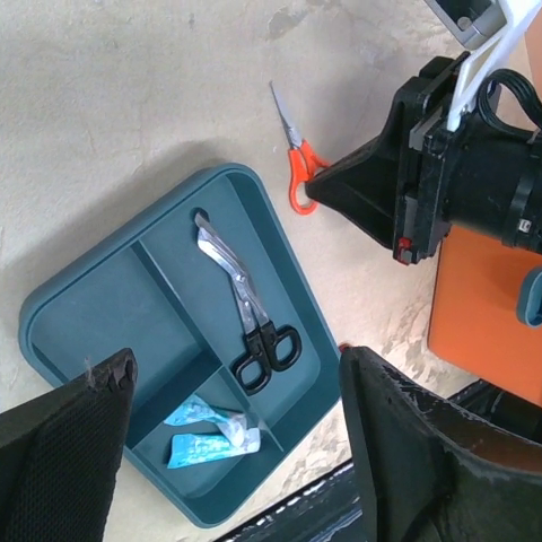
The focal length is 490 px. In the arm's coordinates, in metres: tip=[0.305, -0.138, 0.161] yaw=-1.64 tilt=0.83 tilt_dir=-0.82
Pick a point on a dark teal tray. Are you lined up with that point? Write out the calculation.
Dark teal tray: at (140, 296)
Spot straight below the gripper: (93, 263)
Error right in the image ≈ 0.026 m
Error up in the image ≈ -0.023 m
Image right, in the arm's axes = (cos(yaw), sin(yaw)) = (cos(-1.64), sin(-1.64)) = (-0.069, -0.998)
Image up, in the arm's axes = (-sin(yaw), cos(yaw)) = (0.998, -0.069)
Move = error right · image right + error up · image up = 0.026 · (-0.069, -0.998) + (-0.023) · (0.998, -0.069) = (-0.025, -0.024) m
Target = tip + move = (0.305, -0.138) + (-0.025, -0.024) = (0.280, -0.162) m
Distance to move = √((-0.025)² + (-0.024)²) = 0.035 m
Lined up (within 0.02 m)? 0.035 ≥ 0.02, so no
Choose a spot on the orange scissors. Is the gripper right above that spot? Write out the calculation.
Orange scissors: at (306, 164)
Spot straight below the gripper: (93, 263)
Error right in the image ≈ 0.150 m
Error up in the image ≈ 0.050 m
Image right, in the arm's axes = (cos(yaw), sin(yaw)) = (cos(-1.64), sin(-1.64)) = (-0.069, -0.998)
Image up, in the arm's axes = (-sin(yaw), cos(yaw)) = (0.998, -0.069)
Move = error right · image right + error up · image up = 0.150 · (-0.069, -0.998) + 0.050 · (0.998, -0.069) = (0.040, -0.153) m
Target = tip + move = (0.305, -0.138) + (0.040, -0.153) = (0.345, -0.291) m
Distance to move = √(0.040² + (-0.153)²) = 0.158 m
Lined up (within 0.02 m)? 0.158 ≥ 0.02, so no
